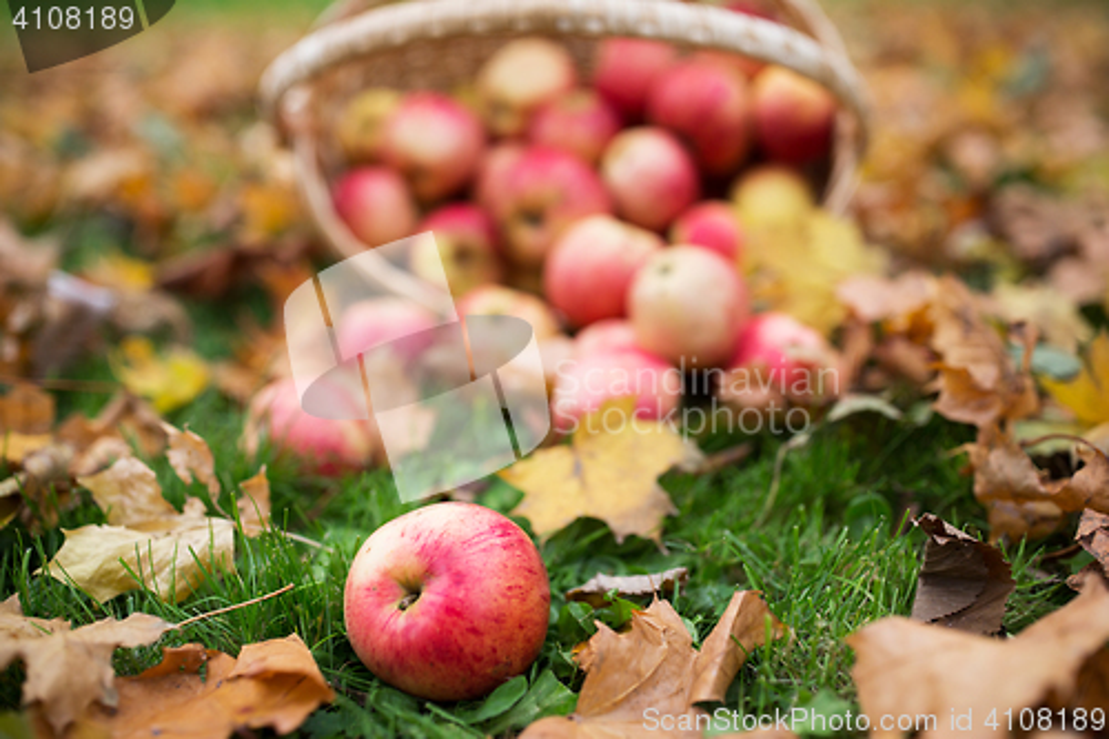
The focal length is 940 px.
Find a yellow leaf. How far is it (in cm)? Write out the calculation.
Location: (602, 473)
Opposite edges: (513, 511), (695, 447)
Apparent size = √((695 - 513)² + (511 - 447)²) = 193 px
Actual size ≈ 8.9 cm
Distance = focal length · actual size / apparent size = 940 · 8.9 / 193 = 43.3 cm
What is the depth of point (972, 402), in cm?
43.7
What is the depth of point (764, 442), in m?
0.51
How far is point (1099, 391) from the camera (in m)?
0.44
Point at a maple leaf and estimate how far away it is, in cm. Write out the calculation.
Location: (216, 693)
Opposite edges: (83, 717), (322, 675)
Apparent size = √((322 - 83)² + (717 - 675)²) = 243 px
Actual size ≈ 8.2 cm
Distance = focal length · actual size / apparent size = 940 · 8.2 / 243 = 31.7 cm
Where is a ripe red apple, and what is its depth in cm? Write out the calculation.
Location: (446, 602)
Opposite edges: (347, 622), (548, 582)
Apparent size = √((548 - 347)² + (622 - 582)²) = 205 px
Actual size ≈ 7.3 cm
Distance = focal length · actual size / apparent size = 940 · 7.3 / 205 = 33.5 cm
